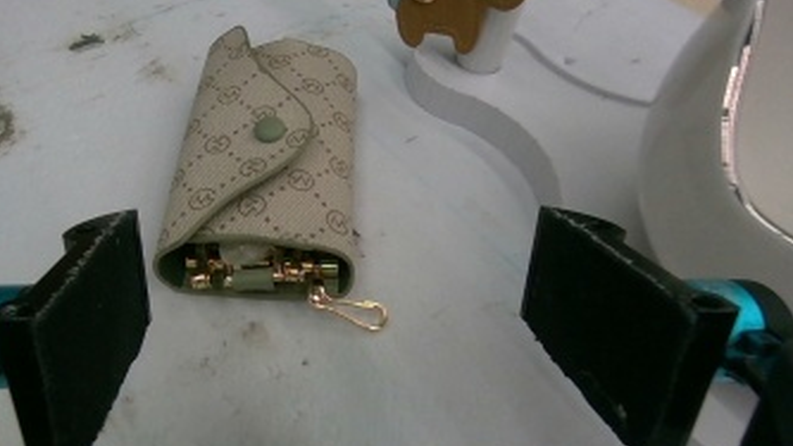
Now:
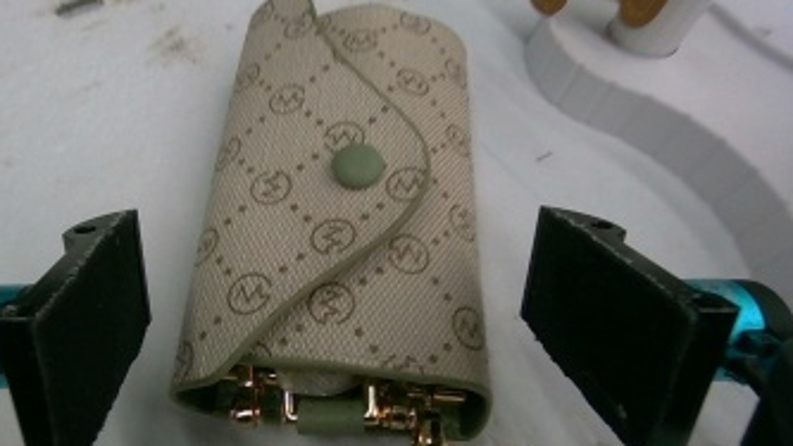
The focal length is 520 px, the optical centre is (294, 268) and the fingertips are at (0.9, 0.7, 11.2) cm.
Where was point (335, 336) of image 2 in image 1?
[253, 222]
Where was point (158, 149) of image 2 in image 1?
[144, 137]
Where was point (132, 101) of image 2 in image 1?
[126, 106]
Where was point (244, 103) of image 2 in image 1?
[202, 99]
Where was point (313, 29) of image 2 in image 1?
[247, 53]
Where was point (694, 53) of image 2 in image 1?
[509, 70]
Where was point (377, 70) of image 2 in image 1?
[289, 78]
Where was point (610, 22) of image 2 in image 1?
[454, 51]
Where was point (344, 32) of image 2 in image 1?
[269, 56]
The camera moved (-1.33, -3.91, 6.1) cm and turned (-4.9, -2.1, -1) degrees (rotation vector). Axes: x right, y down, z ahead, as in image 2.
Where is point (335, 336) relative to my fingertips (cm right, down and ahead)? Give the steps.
In image 1: (253, 222)
Lens distortion: small
With the camera's turn undone = (253, 222) rotated by (4.9, 2.1, 1) degrees = (273, 176)
Parallax in y = 176 - 336 = -160 px
Pixels from centre = 176 - 268 = -92 px
Depth = (focal length * move down - pixels from centre * move ahead) / parallax = (520 * (-3.91) - (-92) * 6.1) / (-160) = (-2033.2 - (-561.2)) / (-160) = -1472 / (-160) = 9.2 cm
Right of the camera = (x - centre x) * depth / focal length = (335 - 294) * 9.2 / 520 = 0.7 cm
Down from the camera = (y - centre y) * depth / focal length = (336 - 268) * 9.2 / 520 = 1.2 cm
From the fingertips = (right, down, depth) - fingertips = (0.7, 1.2, 9.2) - (0.9, 0.7, 11.2) = (-0.2, 0.5, -2.0) cm
Between the fingers? yes
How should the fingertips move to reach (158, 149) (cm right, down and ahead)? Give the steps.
In image 1: (144, 137)
Lens distortion: small
With the camera's turn undone = (144, 137) rotated by (4.9, 2.1, 1) degrees = (164, 88)
Parallax in y = 88 - 149 = -61 px
Pixels from centre = 88 - 268 = -180 px
Depth = (focal length * move down - pixels from centre * move ahead) / parallax = (520 * (-3.91) - (-180) * 6.1) / (-61) = (-2033.2 - (-1098)) / (-61) = -935.2 / (-61) = 15.3 cm
Right of the camera = (x - centre x) * depth / focal length = (158 - 294) * 15.3 / 520 = -4.0 cm
Down from the camera = (y - centre y) * depth / focal length = (149 - 268) * 15.3 / 520 = -3.5 cm
From the fingertips = (right, down, depth) - fingertips = (-4.0, -3.5, 15.3) - (0.9, 0.7, 11.2) = (-4.9, -4.2, 4.1) cm
Between the fingers? no
